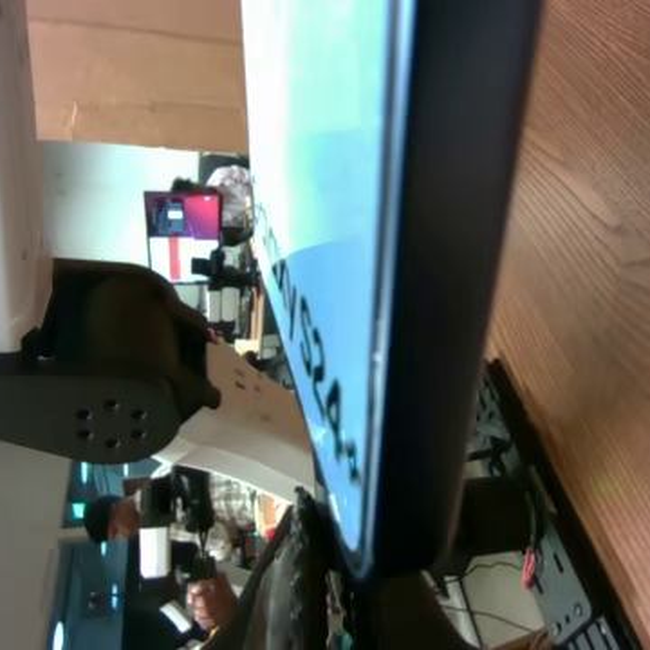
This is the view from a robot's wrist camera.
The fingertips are 275 mm off the work surface.
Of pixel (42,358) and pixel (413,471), pixel (413,471) is lower.
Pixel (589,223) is 0 mm above the work surface.
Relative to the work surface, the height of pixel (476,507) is 80 mm.
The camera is 301 mm above the work surface.
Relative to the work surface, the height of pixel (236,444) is 274 mm.
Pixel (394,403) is 287 mm above the work surface.
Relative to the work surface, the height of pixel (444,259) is 286 mm.
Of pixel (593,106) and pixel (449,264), pixel (449,264) is higher.
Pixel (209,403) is 289 mm above the work surface.
